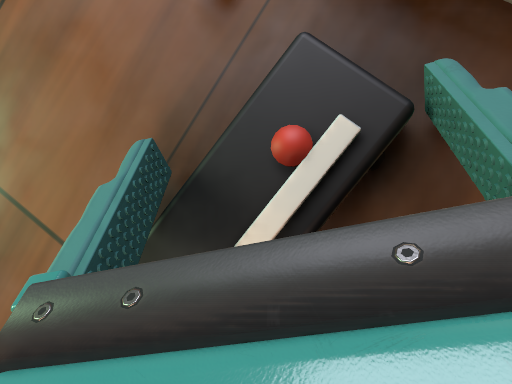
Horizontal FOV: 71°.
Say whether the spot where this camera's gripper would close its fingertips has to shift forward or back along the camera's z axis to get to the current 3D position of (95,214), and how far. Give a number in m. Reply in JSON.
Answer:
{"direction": "back", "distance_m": 0.029}

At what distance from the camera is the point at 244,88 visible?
6.54 inches

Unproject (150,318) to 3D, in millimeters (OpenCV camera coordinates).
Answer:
(-19, 22, 64)

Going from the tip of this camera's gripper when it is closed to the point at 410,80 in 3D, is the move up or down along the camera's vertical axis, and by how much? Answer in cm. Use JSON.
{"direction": "up", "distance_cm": 1.8}

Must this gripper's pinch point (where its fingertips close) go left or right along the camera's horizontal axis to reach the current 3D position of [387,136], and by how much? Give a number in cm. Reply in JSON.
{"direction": "right", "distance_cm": 3.7}

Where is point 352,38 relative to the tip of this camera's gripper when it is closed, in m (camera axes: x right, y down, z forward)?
(0.031, -0.038, 0.006)

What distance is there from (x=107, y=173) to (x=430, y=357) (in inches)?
6.65

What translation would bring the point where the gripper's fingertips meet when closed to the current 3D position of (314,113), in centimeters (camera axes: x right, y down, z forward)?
(1.1, -0.2, -1.2)

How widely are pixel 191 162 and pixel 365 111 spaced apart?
0.08 metres

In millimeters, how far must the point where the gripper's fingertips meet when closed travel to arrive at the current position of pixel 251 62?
38

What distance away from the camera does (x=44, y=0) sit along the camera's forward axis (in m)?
0.20

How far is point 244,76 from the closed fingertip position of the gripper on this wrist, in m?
0.04

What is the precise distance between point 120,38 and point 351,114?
12.6cm

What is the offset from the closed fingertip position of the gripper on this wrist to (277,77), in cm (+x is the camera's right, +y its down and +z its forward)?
(-0.3, -1.7, -0.8)

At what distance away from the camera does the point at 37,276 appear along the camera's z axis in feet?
0.32

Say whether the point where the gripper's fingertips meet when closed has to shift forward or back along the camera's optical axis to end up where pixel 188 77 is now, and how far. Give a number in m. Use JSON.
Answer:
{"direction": "forward", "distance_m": 0.024}

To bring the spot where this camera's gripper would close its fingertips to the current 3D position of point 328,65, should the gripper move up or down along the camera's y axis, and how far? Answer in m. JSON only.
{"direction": "up", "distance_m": 0.020}

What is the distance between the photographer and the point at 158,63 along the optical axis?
178mm

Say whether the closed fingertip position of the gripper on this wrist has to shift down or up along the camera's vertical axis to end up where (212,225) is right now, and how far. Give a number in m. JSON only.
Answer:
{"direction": "down", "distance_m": 0.042}

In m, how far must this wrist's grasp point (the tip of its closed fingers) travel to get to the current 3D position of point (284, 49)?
0.04
